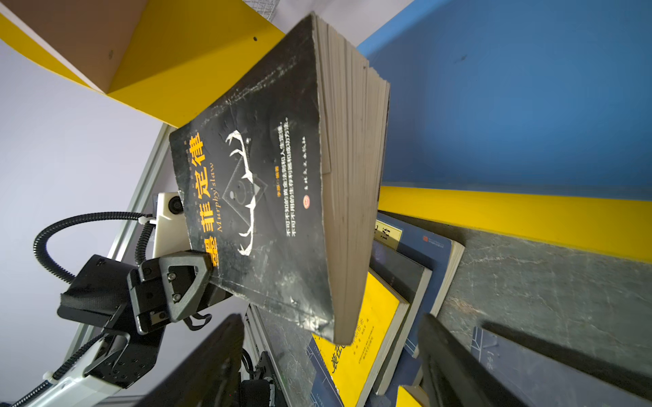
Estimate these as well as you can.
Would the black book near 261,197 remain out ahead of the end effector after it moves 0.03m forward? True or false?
true
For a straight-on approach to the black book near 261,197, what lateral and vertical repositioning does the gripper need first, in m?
left by 0.04, up by 0.02
